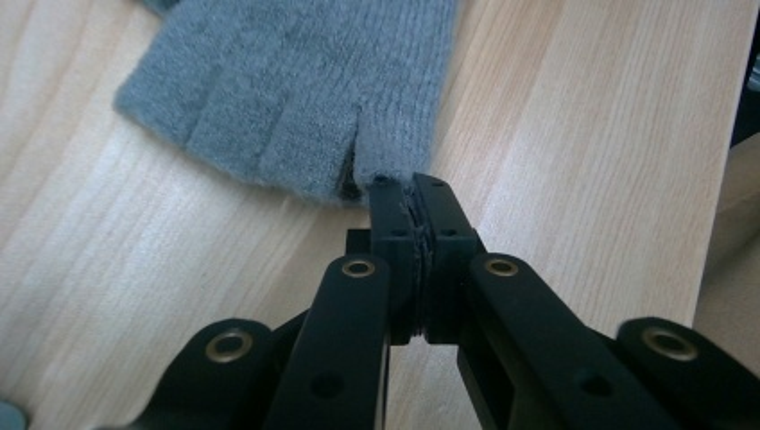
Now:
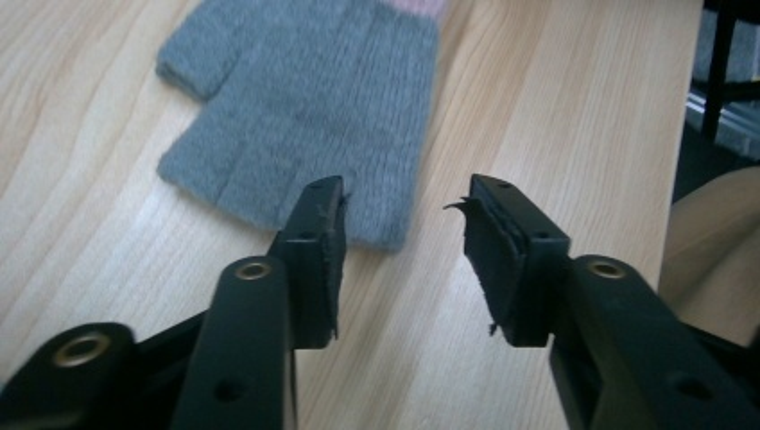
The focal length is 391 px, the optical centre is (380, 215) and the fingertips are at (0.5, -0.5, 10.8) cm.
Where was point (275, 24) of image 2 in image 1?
out of view
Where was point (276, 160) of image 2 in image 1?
[258, 92]
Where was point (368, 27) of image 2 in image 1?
out of view
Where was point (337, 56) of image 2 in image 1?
out of view
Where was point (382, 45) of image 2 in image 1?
out of view
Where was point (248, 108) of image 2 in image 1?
[223, 19]
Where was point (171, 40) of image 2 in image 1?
out of view
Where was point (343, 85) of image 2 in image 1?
[349, 0]
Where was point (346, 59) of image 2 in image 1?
out of view
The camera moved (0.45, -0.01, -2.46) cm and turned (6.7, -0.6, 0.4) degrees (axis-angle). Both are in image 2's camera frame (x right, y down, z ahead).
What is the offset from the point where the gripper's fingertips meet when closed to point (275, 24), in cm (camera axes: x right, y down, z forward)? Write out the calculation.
In image 1: out of view, so can't triangulate
Estimated depth ~ 15.5 cm
Right of the camera = (x - centre x) * depth / focal length = (275 - 380) * 15.5 / 391 = -4.2 cm
Down from the camera = (y - centre y) * depth / focal length = (24 - 215) * 15.5 / 391 = -7.6 cm
Offset = (right, down, depth) - fingertips = (-4.2, -7.6, 15.5) - (0.5, -0.5, 10.8) = (-4.7, -7.1, 4.7) cm
Between the fingers? no
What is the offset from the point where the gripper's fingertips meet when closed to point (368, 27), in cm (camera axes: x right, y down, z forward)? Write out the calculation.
In image 1: out of view, so can't triangulate
Estimated depth ~ 15.4 cm
Right of the camera = (x - centre x) * depth / focal length = (368 - 380) * 15.4 / 391 = -0.5 cm
Down from the camera = (y - centre y) * depth / focal length = (27 - 215) * 15.4 / 391 = -7.4 cm
Offset = (right, down, depth) - fingertips = (-0.5, -7.4, 15.4) - (0.5, -0.5, 10.8) = (-1.0, -6.9, 4.6) cm
Between the fingers? no
